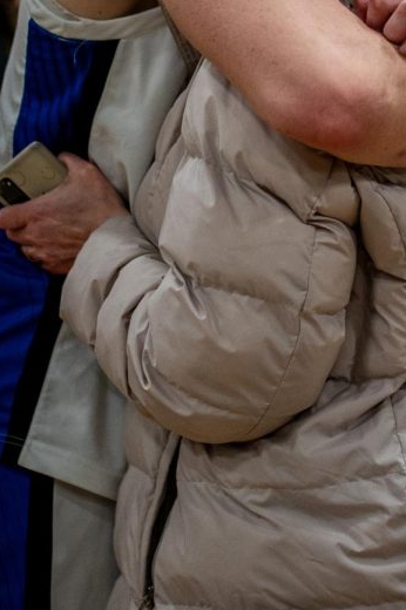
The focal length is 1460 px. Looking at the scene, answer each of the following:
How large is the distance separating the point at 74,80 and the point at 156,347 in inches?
13.6

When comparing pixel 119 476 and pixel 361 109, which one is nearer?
pixel 361 109

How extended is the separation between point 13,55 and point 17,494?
46cm

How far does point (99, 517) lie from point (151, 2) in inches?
21.2

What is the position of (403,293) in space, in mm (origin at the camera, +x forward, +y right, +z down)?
(1312, 181, -10)

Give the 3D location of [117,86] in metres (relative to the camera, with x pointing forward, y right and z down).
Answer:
(1.49, -0.09, -0.22)

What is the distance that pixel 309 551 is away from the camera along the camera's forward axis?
1.31 m

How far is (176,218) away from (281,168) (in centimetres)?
11

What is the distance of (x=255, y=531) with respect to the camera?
132cm

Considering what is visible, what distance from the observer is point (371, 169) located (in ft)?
4.31

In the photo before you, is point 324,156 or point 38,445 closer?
point 324,156

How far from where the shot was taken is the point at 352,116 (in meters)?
1.24

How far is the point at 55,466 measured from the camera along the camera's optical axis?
1.53 meters

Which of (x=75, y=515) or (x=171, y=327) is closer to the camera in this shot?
(x=171, y=327)

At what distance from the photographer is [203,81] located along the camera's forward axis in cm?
132

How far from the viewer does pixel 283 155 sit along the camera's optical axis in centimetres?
128

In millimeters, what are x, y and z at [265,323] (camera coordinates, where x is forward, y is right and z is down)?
(1264, 54, 16)

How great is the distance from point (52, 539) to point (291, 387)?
0.39 meters

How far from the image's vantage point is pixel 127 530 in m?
1.43

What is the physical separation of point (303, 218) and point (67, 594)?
0.52 meters

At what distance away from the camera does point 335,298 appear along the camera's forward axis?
1278 millimetres
